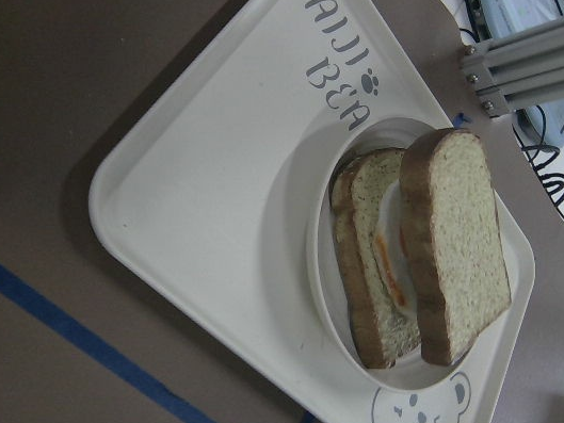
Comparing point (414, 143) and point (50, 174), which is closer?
point (50, 174)

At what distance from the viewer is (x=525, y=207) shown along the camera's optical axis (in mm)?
516

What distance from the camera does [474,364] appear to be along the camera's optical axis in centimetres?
43.7

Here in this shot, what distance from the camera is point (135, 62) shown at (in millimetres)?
261

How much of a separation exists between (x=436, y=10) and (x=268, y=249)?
281 mm

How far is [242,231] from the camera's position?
293 mm

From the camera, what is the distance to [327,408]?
32.4 cm

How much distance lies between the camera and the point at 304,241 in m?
0.32

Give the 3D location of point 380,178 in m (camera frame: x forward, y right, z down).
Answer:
(0.333, 0.065, -0.022)

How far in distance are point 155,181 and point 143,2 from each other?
0.10 meters

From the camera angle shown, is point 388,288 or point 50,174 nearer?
point 50,174

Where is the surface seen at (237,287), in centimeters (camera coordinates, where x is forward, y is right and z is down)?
(28.7, -2.6, 4.4)

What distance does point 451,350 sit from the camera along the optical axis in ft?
1.05

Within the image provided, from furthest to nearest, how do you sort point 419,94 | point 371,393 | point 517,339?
1. point 517,339
2. point 419,94
3. point 371,393

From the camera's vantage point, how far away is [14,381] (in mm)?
214

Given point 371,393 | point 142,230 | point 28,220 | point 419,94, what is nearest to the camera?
point 28,220

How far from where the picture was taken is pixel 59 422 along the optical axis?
0.23m

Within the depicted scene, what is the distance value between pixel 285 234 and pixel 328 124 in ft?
0.28

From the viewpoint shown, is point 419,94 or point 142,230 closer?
point 142,230

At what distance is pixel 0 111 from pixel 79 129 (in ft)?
0.12

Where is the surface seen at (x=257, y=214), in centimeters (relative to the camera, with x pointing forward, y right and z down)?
(30.0, -1.5, 0.2)

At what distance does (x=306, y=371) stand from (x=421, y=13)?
0.31m
